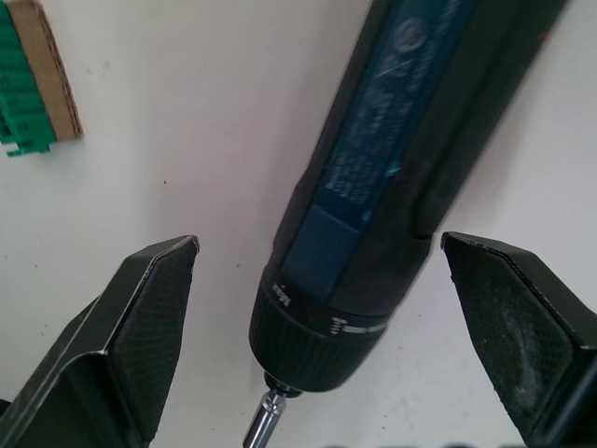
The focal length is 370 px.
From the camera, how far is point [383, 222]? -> Roughly 3.4 in from the viewpoint.
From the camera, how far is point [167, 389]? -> Roughly 3.2 in from the viewpoint.
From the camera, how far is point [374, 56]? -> Roughly 3.2 in from the viewpoint.
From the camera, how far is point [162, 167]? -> Roughly 5.6 in from the viewpoint.
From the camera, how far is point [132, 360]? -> Roughly 2.5 in from the viewpoint.
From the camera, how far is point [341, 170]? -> Roughly 3.5 in from the viewpoint.
